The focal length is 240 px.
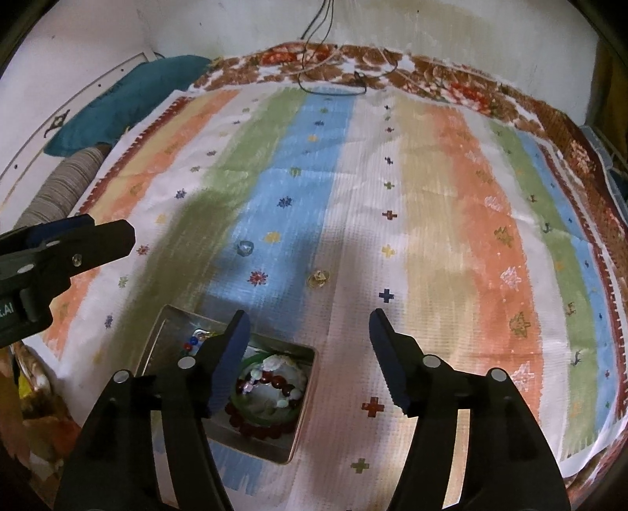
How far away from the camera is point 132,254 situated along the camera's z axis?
0.28 meters

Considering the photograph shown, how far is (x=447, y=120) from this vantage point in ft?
1.49

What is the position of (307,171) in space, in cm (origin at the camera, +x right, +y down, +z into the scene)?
(-0.9, -12.8, 35.1)

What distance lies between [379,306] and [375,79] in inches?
26.71

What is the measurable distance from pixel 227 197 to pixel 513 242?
43.8cm

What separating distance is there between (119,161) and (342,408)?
714mm

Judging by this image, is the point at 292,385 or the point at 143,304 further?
the point at 143,304

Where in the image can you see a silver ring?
(245, 248)

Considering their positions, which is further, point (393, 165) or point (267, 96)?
point (267, 96)

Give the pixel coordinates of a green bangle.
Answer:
(247,362)

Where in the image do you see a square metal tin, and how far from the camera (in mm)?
(165,315), 179 mm

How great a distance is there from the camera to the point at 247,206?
324 millimetres

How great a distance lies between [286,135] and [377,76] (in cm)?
43.1

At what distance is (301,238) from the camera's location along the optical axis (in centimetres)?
29.0

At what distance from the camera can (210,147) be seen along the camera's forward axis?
0.41 metres

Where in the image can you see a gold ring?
(319, 278)

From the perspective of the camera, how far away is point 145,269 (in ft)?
0.88

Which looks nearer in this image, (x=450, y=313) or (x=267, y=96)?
(x=450, y=313)

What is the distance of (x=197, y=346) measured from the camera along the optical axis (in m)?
0.22

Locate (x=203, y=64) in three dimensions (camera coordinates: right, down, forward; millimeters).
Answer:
(-441, -769, 661)

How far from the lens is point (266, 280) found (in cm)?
26.3
